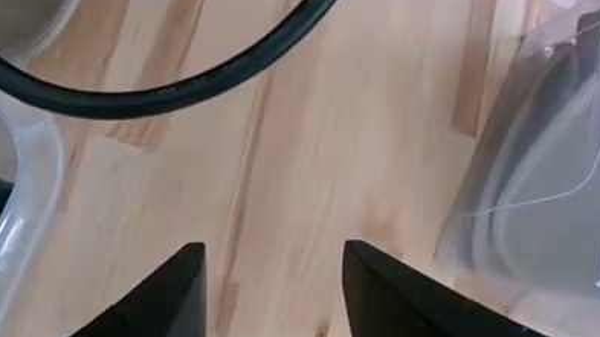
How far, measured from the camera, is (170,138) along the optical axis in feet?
0.98

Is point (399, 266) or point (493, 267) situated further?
point (493, 267)

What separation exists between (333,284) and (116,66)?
19.5 centimetres

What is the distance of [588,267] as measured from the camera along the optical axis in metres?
0.24

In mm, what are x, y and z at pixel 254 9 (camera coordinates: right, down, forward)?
(-32, -106, 334)

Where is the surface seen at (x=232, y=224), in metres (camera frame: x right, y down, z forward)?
(-0.042, 0.035, 0.304)

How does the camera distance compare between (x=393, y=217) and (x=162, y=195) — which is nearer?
(x=162, y=195)

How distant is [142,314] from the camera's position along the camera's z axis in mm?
69

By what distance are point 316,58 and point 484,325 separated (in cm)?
29.4

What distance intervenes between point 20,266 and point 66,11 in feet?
0.67

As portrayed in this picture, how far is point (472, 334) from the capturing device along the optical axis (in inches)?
2.65

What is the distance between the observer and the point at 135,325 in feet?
0.21

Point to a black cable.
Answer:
(211, 81)

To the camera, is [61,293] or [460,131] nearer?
[61,293]

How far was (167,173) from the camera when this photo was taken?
11.64 inches

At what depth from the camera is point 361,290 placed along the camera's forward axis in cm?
9.5

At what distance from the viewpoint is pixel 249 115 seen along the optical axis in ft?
1.06

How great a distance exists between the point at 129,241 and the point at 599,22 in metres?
0.34
